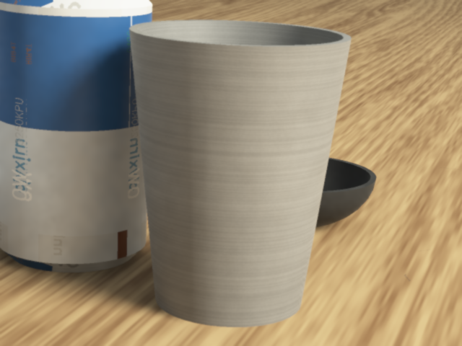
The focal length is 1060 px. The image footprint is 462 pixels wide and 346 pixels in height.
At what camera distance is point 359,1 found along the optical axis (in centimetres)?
200.2

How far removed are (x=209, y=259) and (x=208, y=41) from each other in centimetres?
10.2

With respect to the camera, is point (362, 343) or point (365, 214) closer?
point (362, 343)

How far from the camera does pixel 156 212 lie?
1.346ft

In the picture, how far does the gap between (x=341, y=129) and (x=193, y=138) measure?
1.392ft

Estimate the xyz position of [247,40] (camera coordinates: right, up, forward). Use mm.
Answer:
(7, 57, 451)

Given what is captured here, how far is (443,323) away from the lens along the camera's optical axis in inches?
16.65

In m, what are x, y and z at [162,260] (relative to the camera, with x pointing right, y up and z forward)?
(-0.027, -0.034, 0.414)

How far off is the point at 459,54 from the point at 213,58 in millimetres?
954

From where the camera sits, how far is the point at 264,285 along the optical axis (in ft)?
1.332

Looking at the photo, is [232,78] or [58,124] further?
[58,124]

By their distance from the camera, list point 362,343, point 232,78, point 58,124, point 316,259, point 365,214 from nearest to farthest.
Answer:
point 232,78 → point 362,343 → point 58,124 → point 316,259 → point 365,214

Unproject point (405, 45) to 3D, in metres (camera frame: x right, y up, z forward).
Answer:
(0.223, 0.164, 1.349)

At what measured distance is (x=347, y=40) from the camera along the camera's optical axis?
39.8 centimetres

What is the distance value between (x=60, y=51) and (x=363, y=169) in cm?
19.9

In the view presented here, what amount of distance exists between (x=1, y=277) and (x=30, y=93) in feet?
0.264

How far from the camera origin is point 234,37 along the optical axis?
451 mm

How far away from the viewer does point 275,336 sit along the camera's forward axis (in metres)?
0.402

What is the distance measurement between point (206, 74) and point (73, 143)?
0.091 meters

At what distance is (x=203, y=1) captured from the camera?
1.850 m

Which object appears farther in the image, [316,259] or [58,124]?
[316,259]

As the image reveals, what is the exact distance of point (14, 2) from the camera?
17.15 inches

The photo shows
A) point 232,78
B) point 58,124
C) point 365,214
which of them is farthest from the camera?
point 365,214
